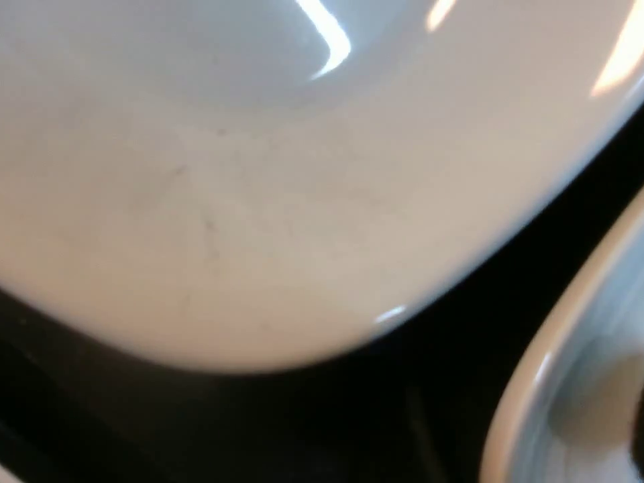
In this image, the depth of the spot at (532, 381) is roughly 10.1 cm.
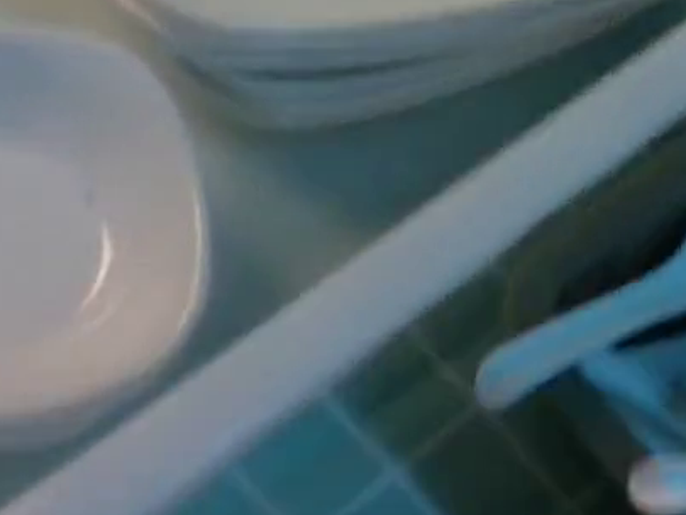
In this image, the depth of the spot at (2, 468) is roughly 48.0 cm.
